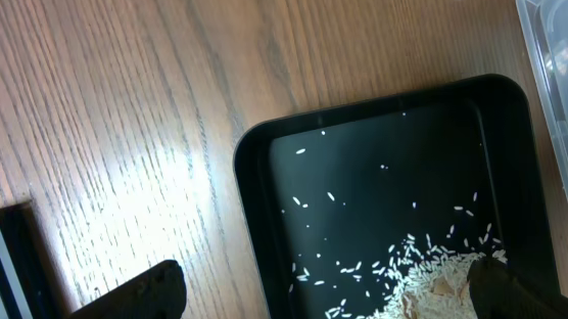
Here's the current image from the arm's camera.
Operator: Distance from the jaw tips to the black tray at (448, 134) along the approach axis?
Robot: 155 mm.
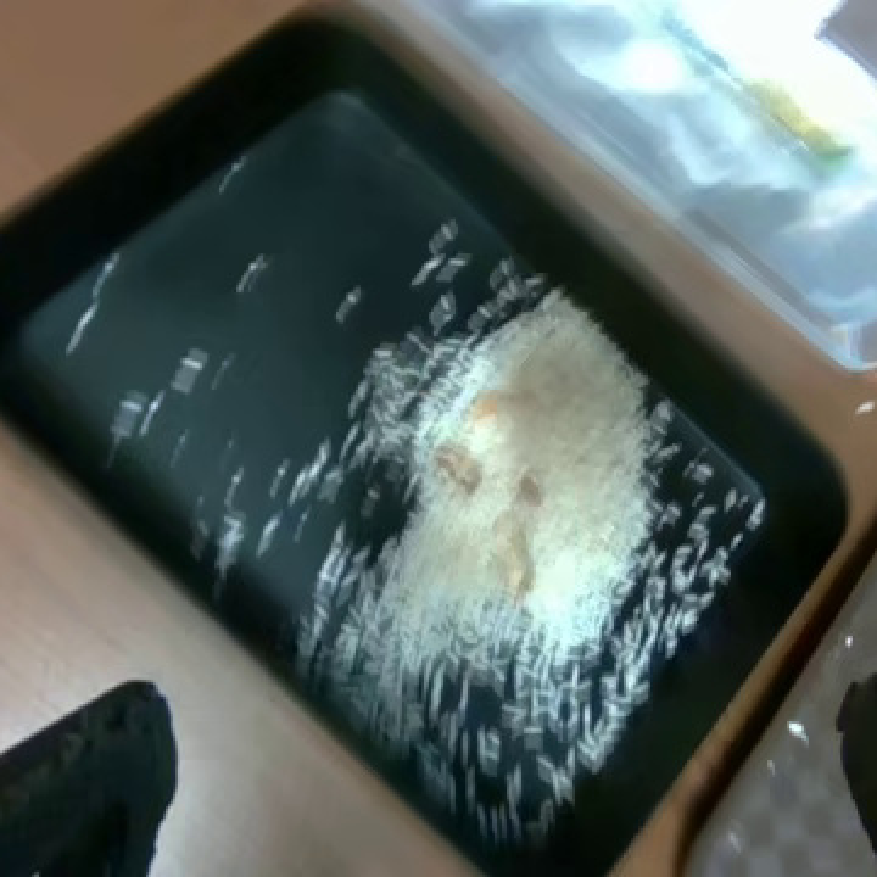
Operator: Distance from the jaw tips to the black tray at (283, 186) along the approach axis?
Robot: 239 mm.
